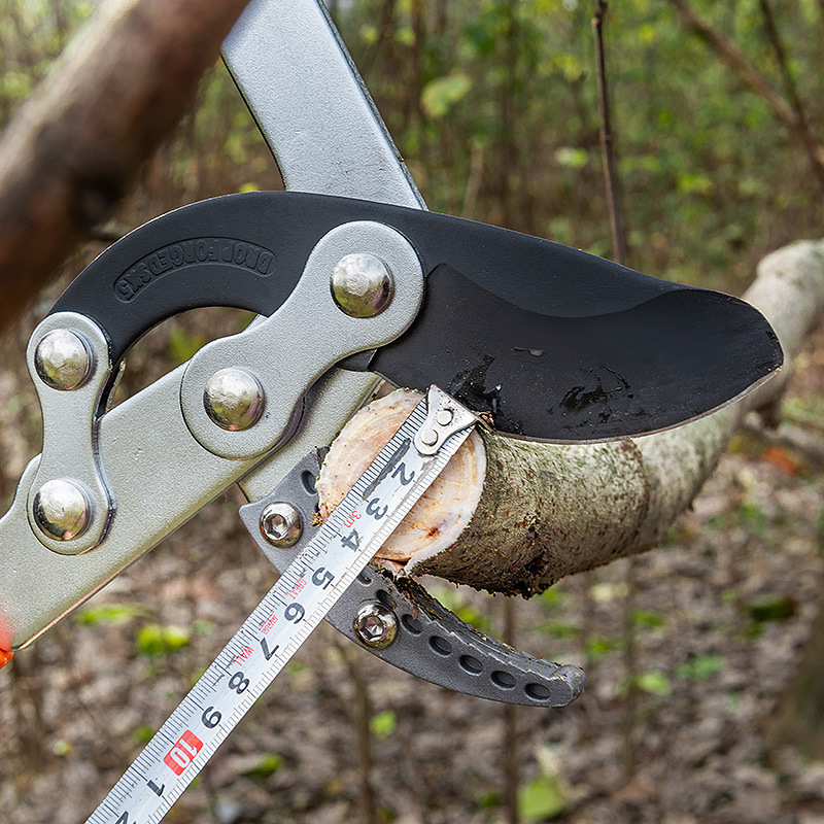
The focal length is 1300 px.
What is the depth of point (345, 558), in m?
0.293
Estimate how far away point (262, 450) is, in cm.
30.9
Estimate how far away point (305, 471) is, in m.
0.309
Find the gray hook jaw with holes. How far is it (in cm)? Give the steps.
Location: (416, 619)
Opposite edges: (246, 505), (564, 706)
Size in pixels = √((564 - 246)² + (706 - 505)²) = 376 px
Physical size ≈ 8.7 cm
Depth = focal length × physical size / size in pixels = 1300 × 8.7 / 376 = 30.1 cm
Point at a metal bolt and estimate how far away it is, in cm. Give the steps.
Location: (362, 285)
Opposite edges: (342, 258), (380, 312)
Size in pixels = √((380 - 342)² + (312 - 258)²) = 66 px
Physical size ≈ 1.5 cm
Depth = focal length × physical size / size in pixels = 1300 × 1.5 / 66 = 29.5 cm
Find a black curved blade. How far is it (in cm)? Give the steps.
Location: (464, 320)
Opposite edges: (103, 253), (767, 372)
Size in pixels = √((767 - 103)² + (372 - 253)²) = 675 px
Physical size ≈ 15.0 cm
Depth = focal length × physical size / size in pixels = 1300 × 15.0 / 675 = 28.9 cm
